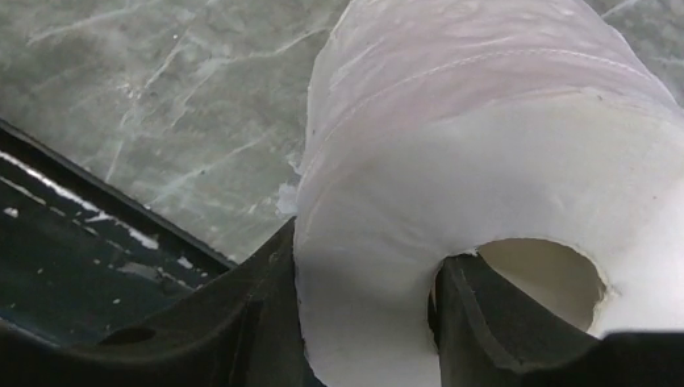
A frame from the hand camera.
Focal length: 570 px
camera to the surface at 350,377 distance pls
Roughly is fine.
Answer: Looking through the camera, the surface at 350,377 is about 13 centimetres away.
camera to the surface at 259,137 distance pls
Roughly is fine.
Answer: Looking through the camera, the surface at 259,137 is about 23 centimetres away.
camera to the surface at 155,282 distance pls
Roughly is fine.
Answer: Looking through the camera, the surface at 155,282 is about 25 centimetres away.
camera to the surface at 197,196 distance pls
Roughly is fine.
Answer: Looking through the camera, the surface at 197,196 is about 24 centimetres away.
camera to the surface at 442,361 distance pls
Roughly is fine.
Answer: Looking through the camera, the surface at 442,361 is about 12 centimetres away.
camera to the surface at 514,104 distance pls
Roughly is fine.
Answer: Looking through the camera, the surface at 514,104 is about 10 centimetres away.
